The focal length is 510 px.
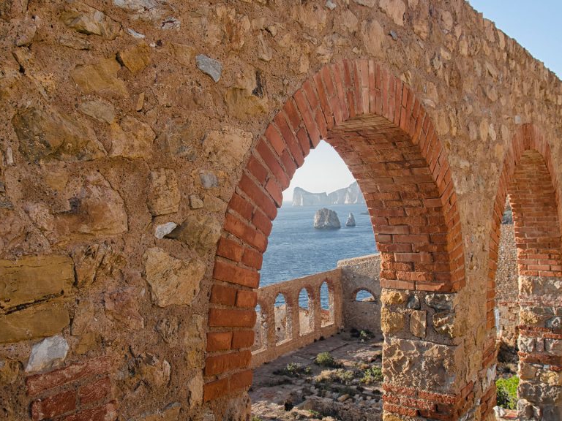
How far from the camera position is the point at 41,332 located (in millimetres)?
1450

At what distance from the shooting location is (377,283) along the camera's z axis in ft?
81.9

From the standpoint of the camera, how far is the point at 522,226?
6.18m

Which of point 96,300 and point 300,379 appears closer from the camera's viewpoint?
point 96,300

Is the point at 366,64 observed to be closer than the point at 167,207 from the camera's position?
No

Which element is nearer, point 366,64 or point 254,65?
point 254,65

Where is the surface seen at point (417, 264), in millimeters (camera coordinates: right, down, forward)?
(1015, 400, 3769)

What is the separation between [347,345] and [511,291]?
8080mm

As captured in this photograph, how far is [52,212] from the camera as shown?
4.84ft

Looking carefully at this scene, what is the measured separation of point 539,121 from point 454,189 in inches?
107

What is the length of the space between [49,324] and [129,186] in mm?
484

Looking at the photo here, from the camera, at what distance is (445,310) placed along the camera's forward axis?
3720 mm

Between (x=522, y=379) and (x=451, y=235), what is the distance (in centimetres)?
422

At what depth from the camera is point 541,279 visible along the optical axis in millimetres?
6424

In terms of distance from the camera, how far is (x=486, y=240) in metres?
4.30

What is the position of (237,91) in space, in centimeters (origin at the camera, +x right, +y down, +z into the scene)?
(-17, -47, 203)

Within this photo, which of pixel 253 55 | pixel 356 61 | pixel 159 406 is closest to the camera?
pixel 159 406

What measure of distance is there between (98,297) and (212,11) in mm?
1122

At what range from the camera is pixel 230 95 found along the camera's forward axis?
2006mm

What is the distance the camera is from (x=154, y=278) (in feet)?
5.67

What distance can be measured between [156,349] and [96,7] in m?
1.12

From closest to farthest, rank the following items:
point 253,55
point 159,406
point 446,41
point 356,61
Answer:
point 159,406, point 253,55, point 356,61, point 446,41

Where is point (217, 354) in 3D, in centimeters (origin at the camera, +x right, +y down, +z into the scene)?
(-24, 54, 190)
